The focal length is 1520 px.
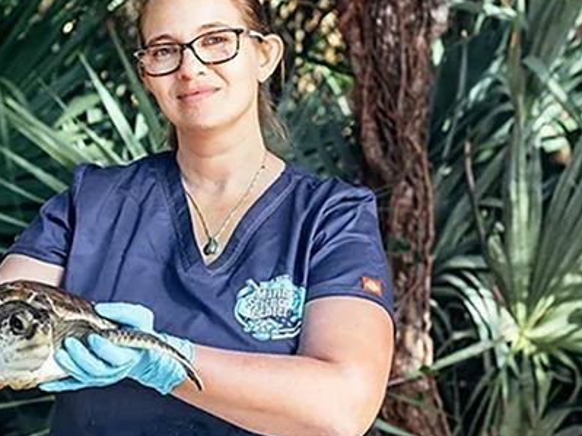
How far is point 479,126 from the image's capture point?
12.7 ft

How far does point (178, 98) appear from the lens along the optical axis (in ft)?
6.12

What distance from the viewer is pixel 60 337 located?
1531mm

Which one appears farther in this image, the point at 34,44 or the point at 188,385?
the point at 34,44

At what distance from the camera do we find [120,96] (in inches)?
167

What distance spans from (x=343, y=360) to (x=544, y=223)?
197cm

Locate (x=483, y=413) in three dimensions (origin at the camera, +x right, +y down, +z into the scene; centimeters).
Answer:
(44, 45, 357)

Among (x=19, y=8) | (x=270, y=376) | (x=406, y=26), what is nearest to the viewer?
(x=270, y=376)

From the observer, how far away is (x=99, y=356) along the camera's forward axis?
1.54 metres

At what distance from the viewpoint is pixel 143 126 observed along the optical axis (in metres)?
3.79

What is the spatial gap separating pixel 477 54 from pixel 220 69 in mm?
2299

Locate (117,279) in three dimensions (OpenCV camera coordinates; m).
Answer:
(-0.21, 0.07, 1.85)

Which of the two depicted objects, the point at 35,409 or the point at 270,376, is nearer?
the point at 270,376

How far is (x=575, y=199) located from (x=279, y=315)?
1835mm

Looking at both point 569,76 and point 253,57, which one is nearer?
point 253,57

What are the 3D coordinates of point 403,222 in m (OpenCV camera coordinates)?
(0.24, 0.01, 3.38)

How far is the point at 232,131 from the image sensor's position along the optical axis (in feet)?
6.25

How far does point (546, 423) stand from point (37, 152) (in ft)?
4.70

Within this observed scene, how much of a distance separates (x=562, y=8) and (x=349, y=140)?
626 millimetres

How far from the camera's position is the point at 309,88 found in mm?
4960

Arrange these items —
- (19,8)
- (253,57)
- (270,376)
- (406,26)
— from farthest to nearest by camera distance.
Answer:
1. (19,8)
2. (406,26)
3. (253,57)
4. (270,376)

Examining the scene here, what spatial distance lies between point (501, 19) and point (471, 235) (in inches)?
27.3

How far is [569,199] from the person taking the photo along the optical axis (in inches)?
140
